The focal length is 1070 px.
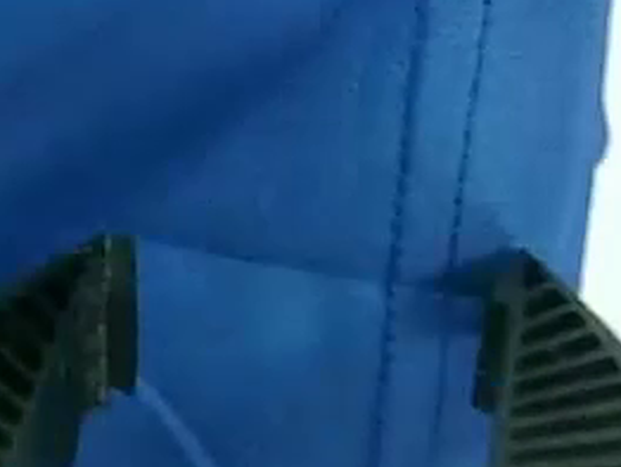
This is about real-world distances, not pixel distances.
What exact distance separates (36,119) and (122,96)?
1.2 cm

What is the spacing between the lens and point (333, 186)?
140 millimetres

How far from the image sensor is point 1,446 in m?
0.096

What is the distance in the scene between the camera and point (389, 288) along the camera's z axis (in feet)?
0.471

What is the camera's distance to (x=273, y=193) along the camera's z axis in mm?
141

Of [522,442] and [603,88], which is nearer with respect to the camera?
[522,442]

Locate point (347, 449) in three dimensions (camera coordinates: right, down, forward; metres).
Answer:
(0.005, 0.029, 0.151)

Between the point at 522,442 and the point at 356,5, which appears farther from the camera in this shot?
the point at 356,5

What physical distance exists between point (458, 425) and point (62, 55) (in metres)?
0.072

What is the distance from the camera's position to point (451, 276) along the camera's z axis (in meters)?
0.143

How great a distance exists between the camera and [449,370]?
0.147 meters

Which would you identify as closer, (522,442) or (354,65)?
(522,442)

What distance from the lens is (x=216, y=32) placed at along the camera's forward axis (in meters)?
0.133

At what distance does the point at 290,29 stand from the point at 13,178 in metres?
0.042

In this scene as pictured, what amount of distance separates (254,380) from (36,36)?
5.5 centimetres

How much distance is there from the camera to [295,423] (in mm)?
150

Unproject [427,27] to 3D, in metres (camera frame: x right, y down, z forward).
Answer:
(0.015, -0.026, 0.133)
